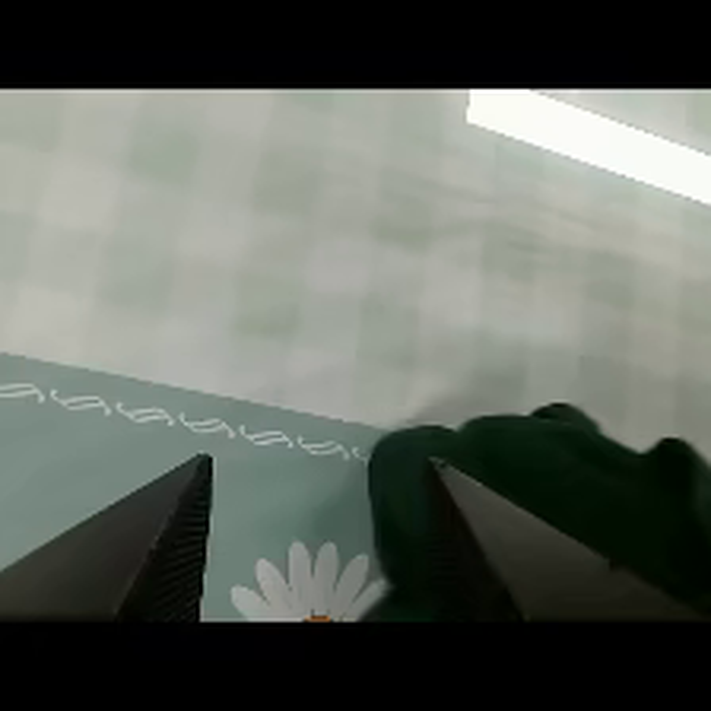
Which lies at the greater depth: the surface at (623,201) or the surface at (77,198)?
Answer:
The surface at (623,201) is more distant.
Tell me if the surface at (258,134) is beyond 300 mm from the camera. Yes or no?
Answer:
Yes.
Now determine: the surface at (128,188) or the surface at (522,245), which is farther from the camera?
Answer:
The surface at (522,245) is further.
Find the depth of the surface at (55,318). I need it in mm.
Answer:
About 415 mm from the camera.
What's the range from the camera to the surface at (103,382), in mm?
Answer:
Depth: 416 mm.
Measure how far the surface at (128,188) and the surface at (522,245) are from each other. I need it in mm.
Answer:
Estimated: 257 mm.
